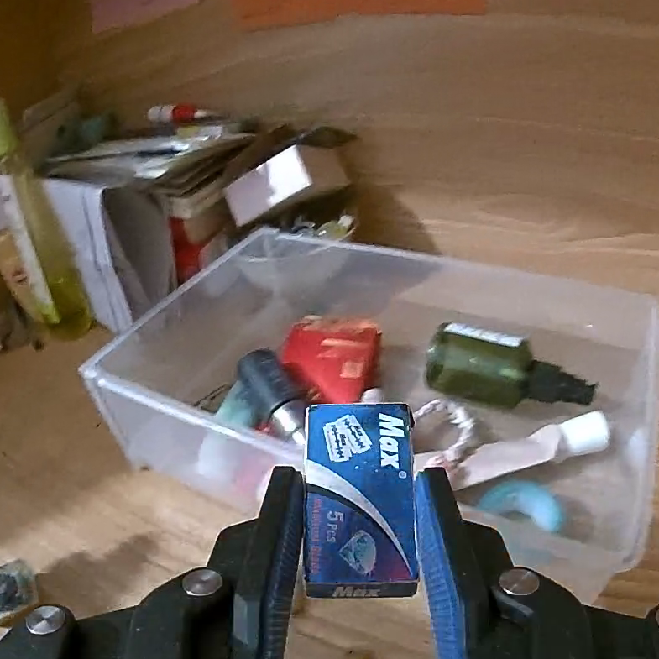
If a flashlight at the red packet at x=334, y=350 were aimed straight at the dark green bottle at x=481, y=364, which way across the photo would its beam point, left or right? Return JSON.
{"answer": "right"}
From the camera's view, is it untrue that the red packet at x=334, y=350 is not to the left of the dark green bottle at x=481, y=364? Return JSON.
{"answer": "yes"}
